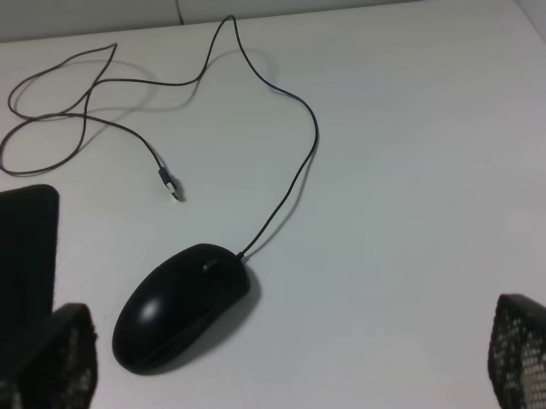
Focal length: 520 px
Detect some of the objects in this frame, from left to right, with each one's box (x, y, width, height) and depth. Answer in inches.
black mouse pad: [0, 185, 59, 159]; 18.4 in
black computer mouse: [113, 244, 137, 130]; 14.4 in

